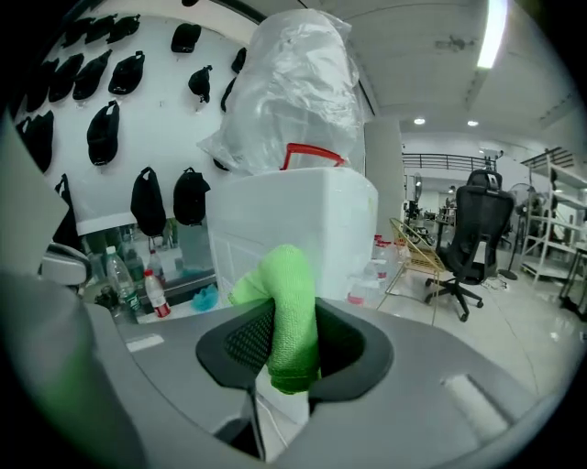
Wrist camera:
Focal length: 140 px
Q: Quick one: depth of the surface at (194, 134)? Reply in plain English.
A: The camera is 19.0 inches from the surface at (194, 134).
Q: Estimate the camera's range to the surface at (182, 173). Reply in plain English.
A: 19.1 inches or so.
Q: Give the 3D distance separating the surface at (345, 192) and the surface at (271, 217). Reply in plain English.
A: Around 2.8 inches.
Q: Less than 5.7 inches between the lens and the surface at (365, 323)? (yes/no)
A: Yes
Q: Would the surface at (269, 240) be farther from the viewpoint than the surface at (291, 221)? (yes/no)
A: Yes
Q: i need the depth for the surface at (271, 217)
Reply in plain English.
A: Estimated at 5.0 inches.
